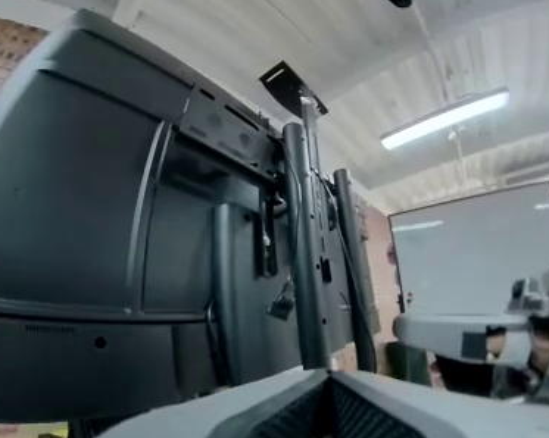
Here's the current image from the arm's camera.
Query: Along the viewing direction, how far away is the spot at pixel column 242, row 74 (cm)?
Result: roughly 169.0 centimeters
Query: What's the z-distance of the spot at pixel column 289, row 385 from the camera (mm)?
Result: roughly 84 millimeters
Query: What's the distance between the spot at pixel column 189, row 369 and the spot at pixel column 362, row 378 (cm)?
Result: roughly 25.7 centimeters
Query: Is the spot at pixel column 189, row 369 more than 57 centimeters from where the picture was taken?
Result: nope
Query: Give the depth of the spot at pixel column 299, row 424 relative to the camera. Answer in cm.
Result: roughly 7.0 centimeters
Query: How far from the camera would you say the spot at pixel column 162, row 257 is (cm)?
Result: roughly 30.0 centimeters
